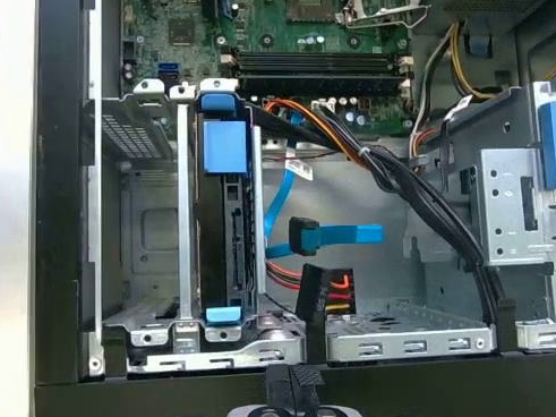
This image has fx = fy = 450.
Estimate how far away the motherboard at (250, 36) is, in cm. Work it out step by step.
True span ≈ 24.2 cm
Endpoints: (123, 36), (408, 36)
Span in pixels = 408 - 123 = 285 px
Distance from the camera = focal length × true span / span in pixels = 450 × 24.2 / 285 = 38.2 cm
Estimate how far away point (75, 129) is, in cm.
20.3
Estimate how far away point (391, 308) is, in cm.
37.6
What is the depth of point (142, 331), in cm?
21.3
